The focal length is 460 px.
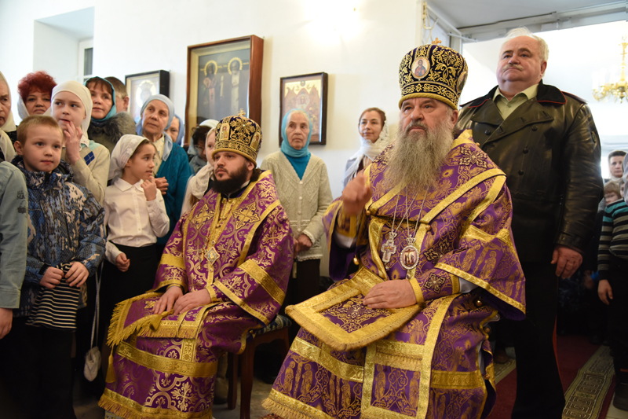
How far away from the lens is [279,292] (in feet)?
9.62

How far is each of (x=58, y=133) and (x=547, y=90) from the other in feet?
9.34

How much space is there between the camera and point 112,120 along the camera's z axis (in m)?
3.78

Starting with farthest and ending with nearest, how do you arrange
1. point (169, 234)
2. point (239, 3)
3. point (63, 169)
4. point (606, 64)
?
1. point (606, 64)
2. point (239, 3)
3. point (169, 234)
4. point (63, 169)

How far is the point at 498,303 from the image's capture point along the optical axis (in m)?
2.12

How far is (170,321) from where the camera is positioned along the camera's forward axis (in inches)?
103

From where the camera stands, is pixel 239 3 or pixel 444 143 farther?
pixel 239 3

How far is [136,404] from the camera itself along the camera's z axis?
253 cm

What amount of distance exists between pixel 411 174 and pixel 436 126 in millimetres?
268

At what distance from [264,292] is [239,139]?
105 cm

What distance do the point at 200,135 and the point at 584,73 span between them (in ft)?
28.5

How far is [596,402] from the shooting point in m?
3.38

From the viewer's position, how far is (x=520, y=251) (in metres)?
2.57

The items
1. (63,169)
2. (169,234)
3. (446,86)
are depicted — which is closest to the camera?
(446,86)

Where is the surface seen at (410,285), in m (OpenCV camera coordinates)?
(0.43, 0.34, 2.06)

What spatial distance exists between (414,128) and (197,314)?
5.15 ft

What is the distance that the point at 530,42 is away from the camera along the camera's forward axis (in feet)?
8.98

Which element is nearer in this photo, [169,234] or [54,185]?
[54,185]

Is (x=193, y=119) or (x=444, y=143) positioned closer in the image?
(x=444, y=143)

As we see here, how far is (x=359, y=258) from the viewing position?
2.48 meters

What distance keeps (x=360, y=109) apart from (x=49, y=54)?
20.6 feet

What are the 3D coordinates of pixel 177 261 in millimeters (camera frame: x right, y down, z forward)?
(-918, 347, 3096)

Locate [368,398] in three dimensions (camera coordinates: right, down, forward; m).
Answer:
(0.22, 0.77, 1.89)
